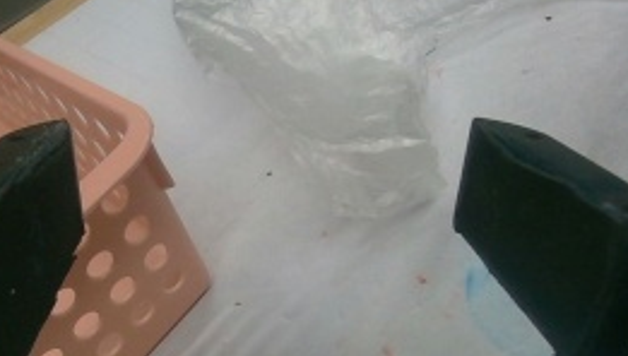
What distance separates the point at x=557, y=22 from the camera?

The point at x=557, y=22 sits about 26.7 centimetres away.

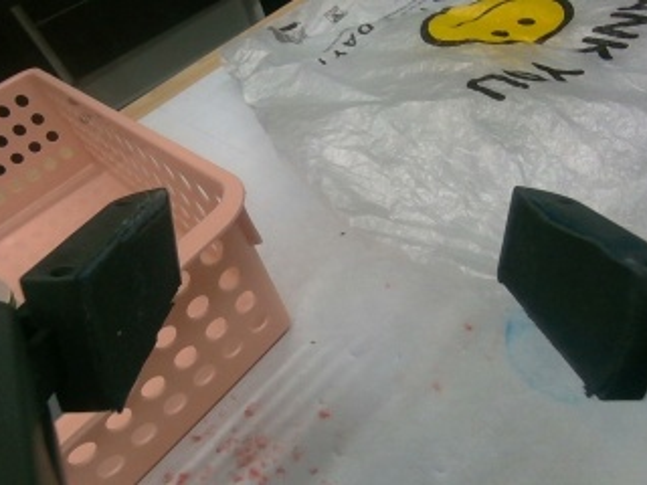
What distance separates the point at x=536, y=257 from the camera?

The point at x=536, y=257 sits about 9.1 centimetres away.

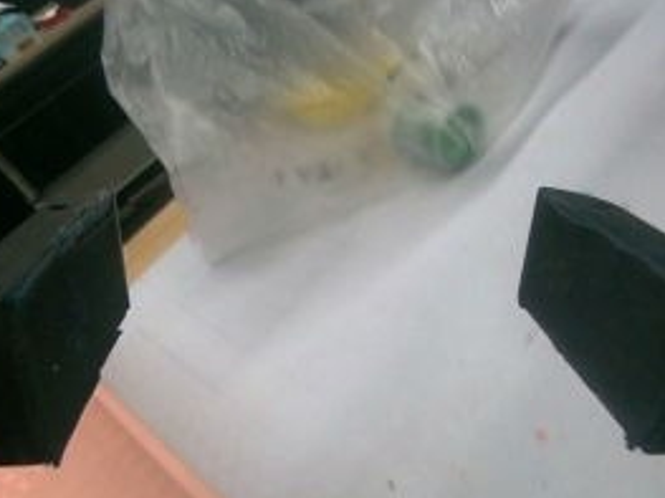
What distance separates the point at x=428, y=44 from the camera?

The point at x=428, y=44 sits about 37.6 centimetres away.

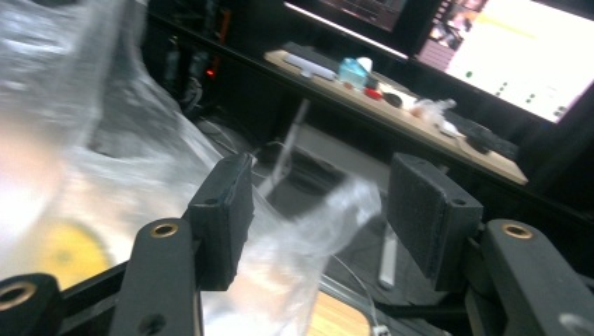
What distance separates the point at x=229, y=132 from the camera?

The point at x=229, y=132 sits about 203.9 centimetres away.

